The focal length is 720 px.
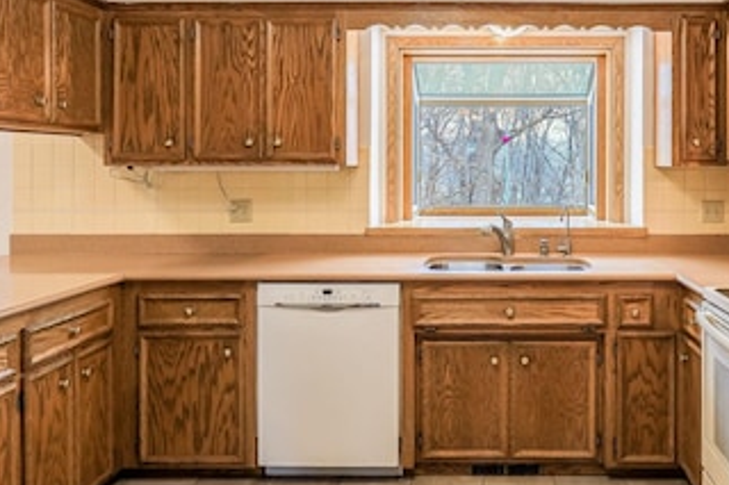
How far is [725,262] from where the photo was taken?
302cm

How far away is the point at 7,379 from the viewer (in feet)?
8.33

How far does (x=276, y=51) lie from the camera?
326 cm

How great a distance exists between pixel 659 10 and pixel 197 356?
251cm

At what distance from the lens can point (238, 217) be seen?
12.0 ft

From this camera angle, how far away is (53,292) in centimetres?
276

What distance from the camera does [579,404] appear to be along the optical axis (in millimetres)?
2956

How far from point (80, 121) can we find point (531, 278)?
2055mm

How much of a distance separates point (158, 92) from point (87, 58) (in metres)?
0.32

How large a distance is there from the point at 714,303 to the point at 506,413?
1021 millimetres

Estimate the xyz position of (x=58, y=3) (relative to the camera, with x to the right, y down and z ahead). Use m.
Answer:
(-1.24, -1.00, 3.13)

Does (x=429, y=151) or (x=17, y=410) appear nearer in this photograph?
(x=17, y=410)

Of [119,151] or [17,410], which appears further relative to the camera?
[119,151]

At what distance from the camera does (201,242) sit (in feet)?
12.1

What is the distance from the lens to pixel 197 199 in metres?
3.68

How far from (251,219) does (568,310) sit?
1612 millimetres

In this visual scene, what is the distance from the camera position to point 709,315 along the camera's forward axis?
2.32 m

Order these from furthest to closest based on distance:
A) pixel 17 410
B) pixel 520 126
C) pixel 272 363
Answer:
1. pixel 520 126
2. pixel 272 363
3. pixel 17 410

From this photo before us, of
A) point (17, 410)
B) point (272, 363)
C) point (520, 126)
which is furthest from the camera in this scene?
point (520, 126)

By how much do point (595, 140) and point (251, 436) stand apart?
7.08 feet

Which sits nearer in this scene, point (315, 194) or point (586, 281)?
point (586, 281)

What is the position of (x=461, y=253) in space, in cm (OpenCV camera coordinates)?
(48, 5, 351)

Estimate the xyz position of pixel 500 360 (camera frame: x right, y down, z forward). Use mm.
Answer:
(570, 484, 2987)
